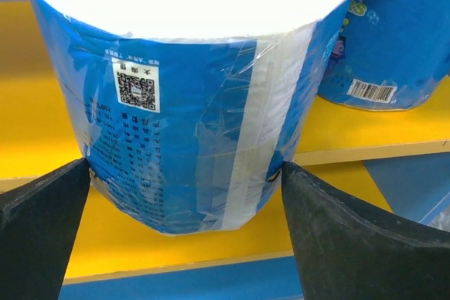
Does the roll seen at (190,30) lie closer than 0.1 m to the tips of the claw? Return a boolean.
true
